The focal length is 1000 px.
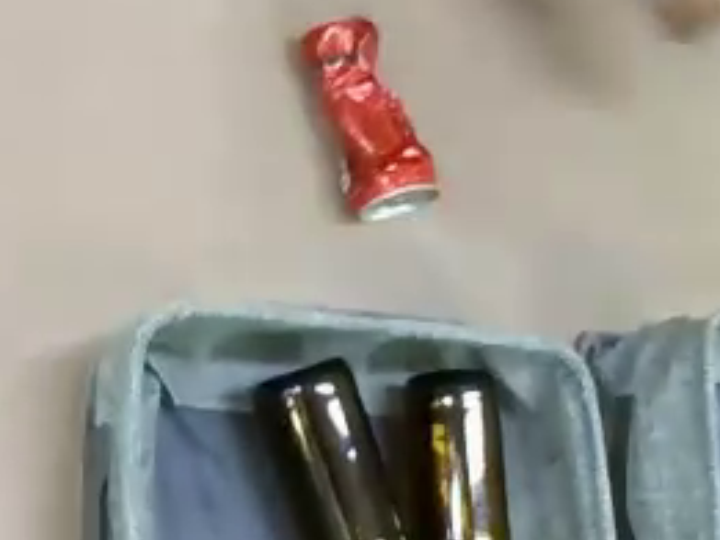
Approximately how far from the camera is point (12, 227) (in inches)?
19.73

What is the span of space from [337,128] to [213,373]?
177 millimetres

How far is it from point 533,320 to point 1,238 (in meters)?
0.348

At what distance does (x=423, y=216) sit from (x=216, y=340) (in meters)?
0.206

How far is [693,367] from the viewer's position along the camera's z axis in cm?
58.2

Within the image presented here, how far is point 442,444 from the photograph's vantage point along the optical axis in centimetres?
54.0

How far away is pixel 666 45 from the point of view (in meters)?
0.854

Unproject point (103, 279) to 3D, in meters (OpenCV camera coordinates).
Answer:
(-0.135, 0.004, 0.518)

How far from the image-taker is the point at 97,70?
556mm

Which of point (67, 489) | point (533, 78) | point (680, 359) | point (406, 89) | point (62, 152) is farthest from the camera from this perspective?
point (533, 78)

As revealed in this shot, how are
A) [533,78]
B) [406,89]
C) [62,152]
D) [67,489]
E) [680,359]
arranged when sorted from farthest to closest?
1. [533,78]
2. [406,89]
3. [680,359]
4. [62,152]
5. [67,489]

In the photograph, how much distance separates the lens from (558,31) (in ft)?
2.549

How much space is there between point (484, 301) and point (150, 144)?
0.236 metres

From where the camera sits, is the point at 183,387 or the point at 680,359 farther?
the point at 680,359

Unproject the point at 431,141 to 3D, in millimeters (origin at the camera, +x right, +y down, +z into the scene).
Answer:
(48, -86, 667)

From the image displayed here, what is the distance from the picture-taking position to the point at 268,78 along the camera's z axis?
615 millimetres

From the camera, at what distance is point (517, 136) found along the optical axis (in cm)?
71.2

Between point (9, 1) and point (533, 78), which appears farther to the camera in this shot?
point (533, 78)

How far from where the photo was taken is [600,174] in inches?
29.31

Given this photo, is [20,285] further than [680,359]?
No

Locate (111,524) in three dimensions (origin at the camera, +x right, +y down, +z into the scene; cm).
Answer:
(-11.2, 11.4, 43.2)

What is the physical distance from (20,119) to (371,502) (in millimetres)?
278

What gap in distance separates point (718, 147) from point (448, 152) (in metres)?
0.309
